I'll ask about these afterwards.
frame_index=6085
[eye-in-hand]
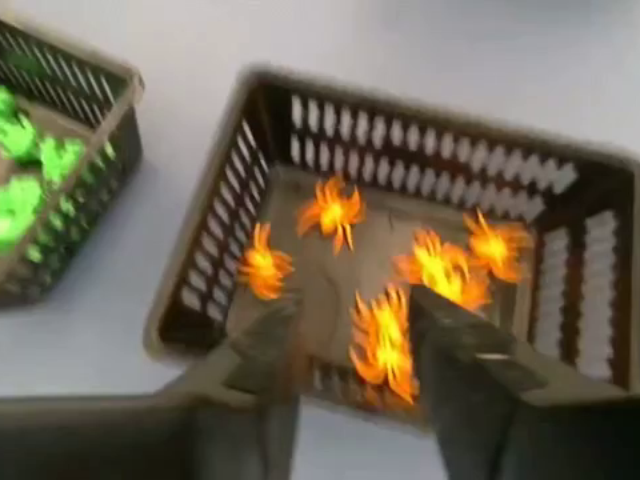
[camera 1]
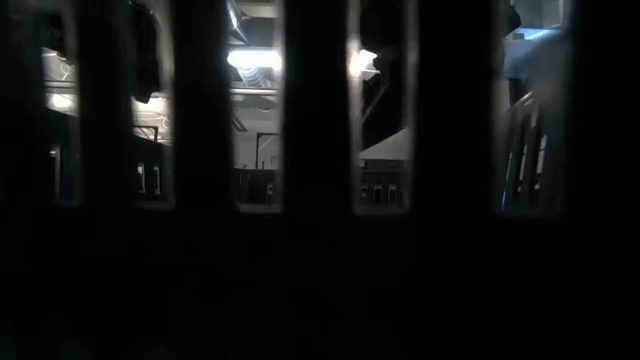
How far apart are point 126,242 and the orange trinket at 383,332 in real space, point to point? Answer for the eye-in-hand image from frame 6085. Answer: about 12.4 cm
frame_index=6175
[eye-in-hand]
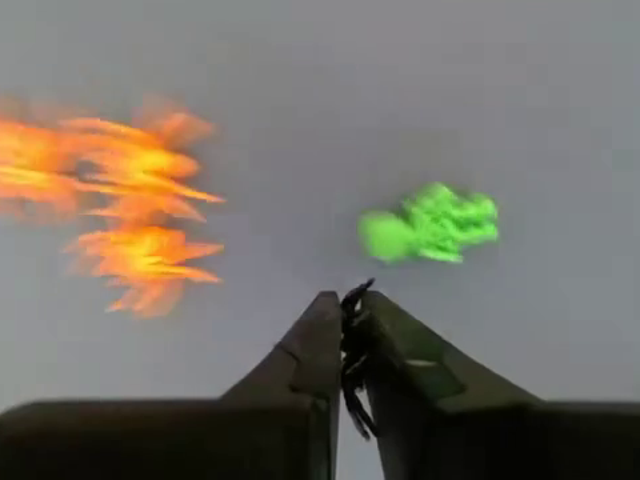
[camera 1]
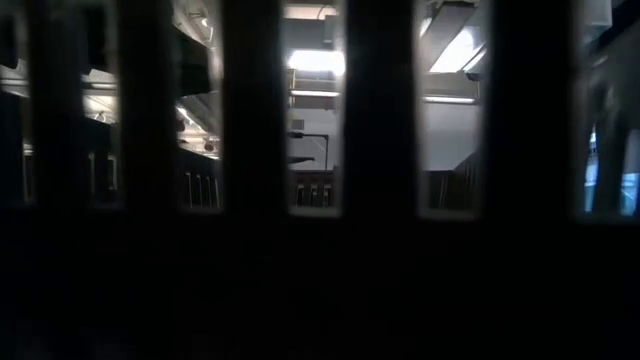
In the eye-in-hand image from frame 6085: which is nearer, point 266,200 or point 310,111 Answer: point 310,111
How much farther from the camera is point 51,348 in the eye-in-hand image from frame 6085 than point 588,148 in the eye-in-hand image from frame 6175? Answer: 6.1 cm
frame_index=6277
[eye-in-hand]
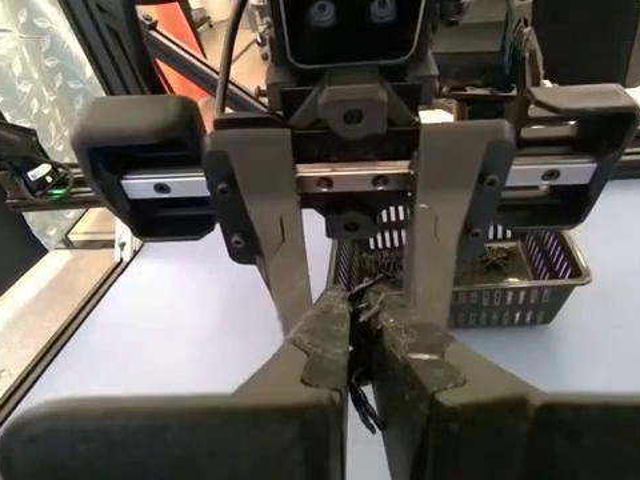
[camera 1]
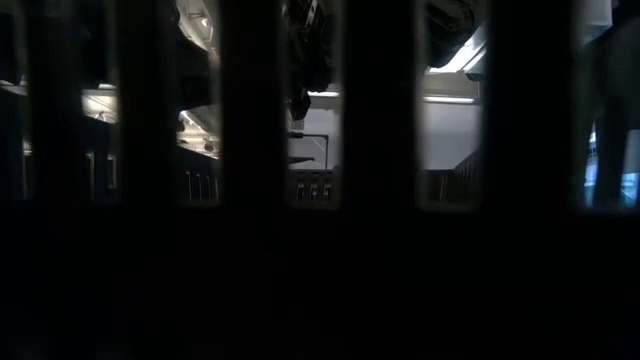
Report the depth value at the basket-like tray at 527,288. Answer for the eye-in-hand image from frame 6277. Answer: about 25.6 cm
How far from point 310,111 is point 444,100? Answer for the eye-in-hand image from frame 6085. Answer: about 9.1 cm
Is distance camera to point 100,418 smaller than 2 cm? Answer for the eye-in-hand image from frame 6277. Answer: no
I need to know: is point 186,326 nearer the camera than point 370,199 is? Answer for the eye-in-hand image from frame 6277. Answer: no
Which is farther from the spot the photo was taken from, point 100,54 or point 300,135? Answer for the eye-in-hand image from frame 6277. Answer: point 100,54
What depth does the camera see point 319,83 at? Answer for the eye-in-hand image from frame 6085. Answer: about 16.4 cm
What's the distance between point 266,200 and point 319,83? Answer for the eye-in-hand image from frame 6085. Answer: about 6.1 cm
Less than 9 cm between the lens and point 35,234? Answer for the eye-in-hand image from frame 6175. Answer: no
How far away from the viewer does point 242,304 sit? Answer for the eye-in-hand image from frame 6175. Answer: about 13.4 cm
